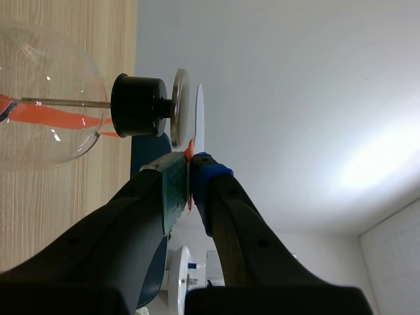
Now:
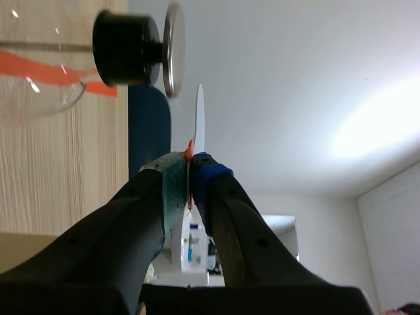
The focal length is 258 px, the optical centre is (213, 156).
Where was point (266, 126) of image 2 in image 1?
[265, 163]
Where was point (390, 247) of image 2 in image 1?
[399, 290]
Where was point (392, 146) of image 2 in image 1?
[390, 183]
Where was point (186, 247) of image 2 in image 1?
[183, 289]
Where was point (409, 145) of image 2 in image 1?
[407, 181]
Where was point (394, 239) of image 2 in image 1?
[402, 281]
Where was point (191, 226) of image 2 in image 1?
[190, 266]
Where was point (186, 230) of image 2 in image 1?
[183, 270]
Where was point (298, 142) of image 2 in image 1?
[297, 179]
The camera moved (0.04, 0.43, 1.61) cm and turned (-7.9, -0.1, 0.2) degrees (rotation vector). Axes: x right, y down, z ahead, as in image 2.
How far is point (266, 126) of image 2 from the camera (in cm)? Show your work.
Match in image 1: (265, 163)
Lens distortion: small
With the camera's turn undone = (265, 163) rotated by (7.9, 0.1, -0.2) degrees = (266, 127)
Shift in y = 127 - 126 = 1 px, too small to triangulate
Depth by eye ≈ 157.0 cm
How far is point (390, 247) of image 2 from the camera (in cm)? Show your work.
Match in image 1: (399, 290)
Lens distortion: small
With the camera's turn undone = (399, 290) rotated by (7.9, 0.1, -0.2) degrees = (389, 247)
Shift in x = 389 - 390 = -1 px, too small to triangulate
Depth by eye ≈ 205.9 cm
